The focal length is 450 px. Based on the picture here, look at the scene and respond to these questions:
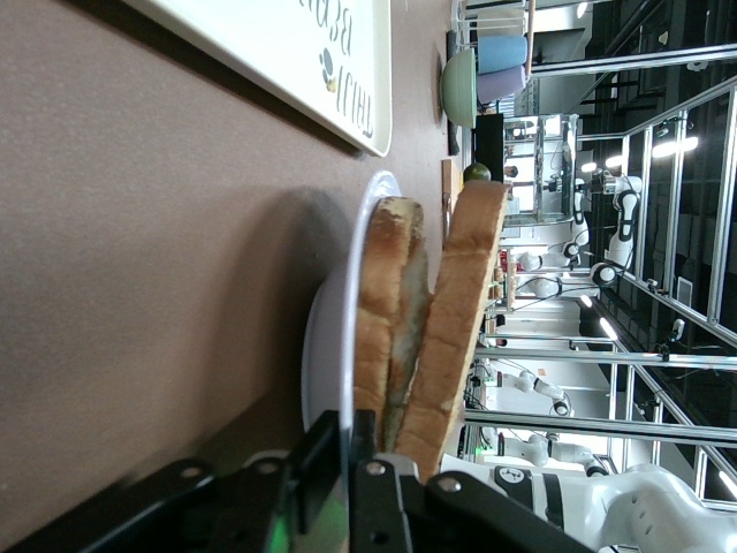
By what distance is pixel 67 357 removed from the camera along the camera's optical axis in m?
0.097

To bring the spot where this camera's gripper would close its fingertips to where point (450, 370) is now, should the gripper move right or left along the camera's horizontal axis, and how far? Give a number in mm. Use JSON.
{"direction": "right", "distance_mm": 41}

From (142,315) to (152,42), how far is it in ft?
0.245

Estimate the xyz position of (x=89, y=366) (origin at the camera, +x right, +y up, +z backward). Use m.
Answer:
(-0.066, -0.020, -0.102)

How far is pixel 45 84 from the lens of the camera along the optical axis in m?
0.092

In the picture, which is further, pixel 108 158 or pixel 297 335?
pixel 297 335

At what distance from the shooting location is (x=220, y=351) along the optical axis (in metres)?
0.152

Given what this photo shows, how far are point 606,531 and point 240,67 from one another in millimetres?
771

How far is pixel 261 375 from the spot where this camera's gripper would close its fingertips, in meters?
0.045

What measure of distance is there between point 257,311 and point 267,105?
0.279 ft

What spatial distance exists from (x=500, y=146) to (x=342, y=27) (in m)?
1.615

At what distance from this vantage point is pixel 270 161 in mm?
186

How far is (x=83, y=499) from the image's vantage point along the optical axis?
0.101 m

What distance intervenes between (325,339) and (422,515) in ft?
0.285

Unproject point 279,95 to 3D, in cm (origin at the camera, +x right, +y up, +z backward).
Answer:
(-3.8, 7.6, -18.1)

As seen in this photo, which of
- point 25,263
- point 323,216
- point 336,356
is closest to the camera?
point 25,263

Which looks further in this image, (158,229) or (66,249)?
(158,229)

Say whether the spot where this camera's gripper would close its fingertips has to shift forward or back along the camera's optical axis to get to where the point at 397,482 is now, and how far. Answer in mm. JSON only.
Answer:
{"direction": "back", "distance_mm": 52}

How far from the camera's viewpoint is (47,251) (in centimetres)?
9.3

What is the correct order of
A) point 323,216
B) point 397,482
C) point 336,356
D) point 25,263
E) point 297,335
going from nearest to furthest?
point 25,263, point 397,482, point 336,356, point 297,335, point 323,216

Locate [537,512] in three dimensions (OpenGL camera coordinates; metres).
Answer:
(0.251, -0.350, -0.673)

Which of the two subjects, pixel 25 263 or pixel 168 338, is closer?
pixel 25 263

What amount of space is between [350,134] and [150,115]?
0.146 meters

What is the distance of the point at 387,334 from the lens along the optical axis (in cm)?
17.4

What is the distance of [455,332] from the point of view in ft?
0.564

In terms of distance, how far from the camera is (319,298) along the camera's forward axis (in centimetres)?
20.0

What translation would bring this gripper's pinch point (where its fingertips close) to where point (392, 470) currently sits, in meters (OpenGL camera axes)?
(0.016, 0.013, 0.047)
